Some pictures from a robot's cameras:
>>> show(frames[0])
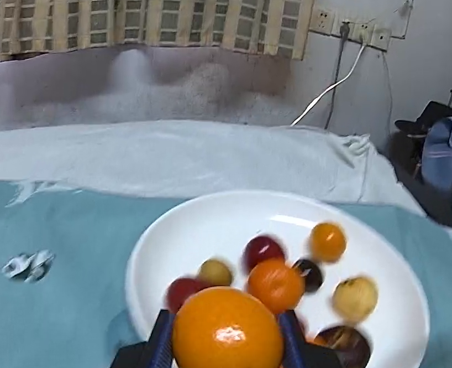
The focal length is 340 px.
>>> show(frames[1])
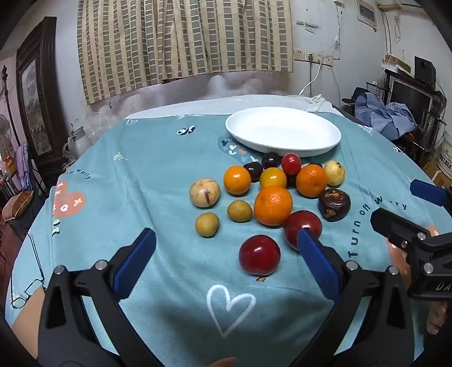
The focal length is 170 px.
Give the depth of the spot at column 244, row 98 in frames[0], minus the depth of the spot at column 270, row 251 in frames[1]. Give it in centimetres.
96.5 cm
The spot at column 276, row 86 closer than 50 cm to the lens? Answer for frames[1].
nope
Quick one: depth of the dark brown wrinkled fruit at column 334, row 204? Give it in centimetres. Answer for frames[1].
approx. 18.0 cm
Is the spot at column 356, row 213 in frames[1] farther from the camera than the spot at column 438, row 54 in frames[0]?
nope
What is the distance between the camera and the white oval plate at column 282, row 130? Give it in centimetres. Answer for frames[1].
approx. 38.6 cm
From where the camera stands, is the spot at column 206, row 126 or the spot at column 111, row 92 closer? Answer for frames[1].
the spot at column 206, row 126
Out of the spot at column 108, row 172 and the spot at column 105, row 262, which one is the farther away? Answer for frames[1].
the spot at column 108, row 172
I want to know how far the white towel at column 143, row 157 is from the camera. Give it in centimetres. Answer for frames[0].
approx. 48.5 cm
